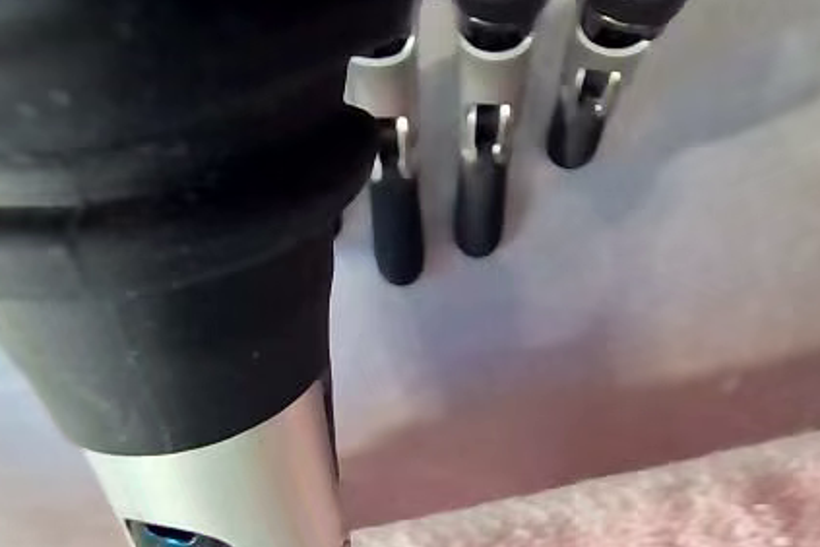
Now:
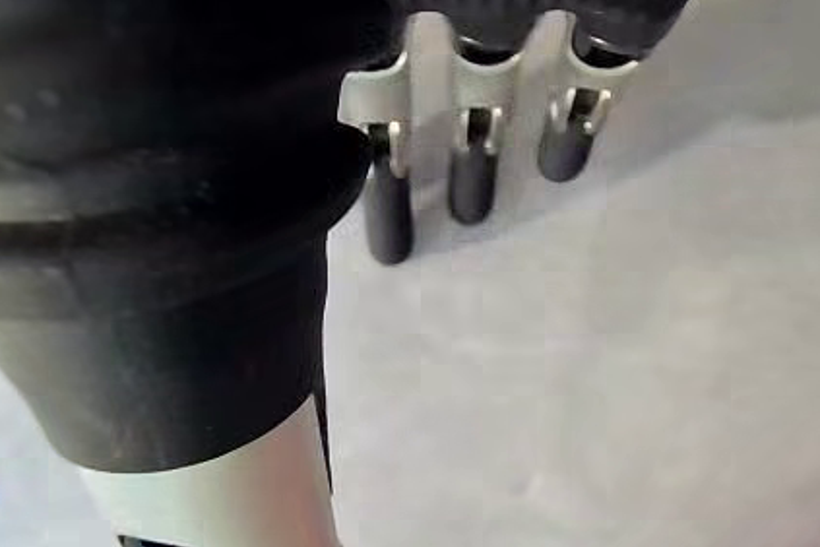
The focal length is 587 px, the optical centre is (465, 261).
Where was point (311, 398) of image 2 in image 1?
on the gripper
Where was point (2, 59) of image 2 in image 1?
on the gripper
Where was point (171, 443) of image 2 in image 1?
on the gripper
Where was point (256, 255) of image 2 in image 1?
on the gripper
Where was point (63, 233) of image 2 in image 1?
on the gripper
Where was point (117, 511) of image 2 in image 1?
on the gripper
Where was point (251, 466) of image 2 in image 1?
on the gripper
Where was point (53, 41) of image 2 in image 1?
on the gripper
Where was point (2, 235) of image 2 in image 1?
on the gripper
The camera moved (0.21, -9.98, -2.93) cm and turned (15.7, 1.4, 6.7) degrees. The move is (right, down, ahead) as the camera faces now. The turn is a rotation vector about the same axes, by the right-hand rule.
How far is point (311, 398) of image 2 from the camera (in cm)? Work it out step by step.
In image 1: it moves with the camera, so can't triangulate
Estimated depth: about 7.9 cm
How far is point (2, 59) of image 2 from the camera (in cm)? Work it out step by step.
In image 1: it moves with the camera, so can't triangulate
Estimated depth: about 4.2 cm
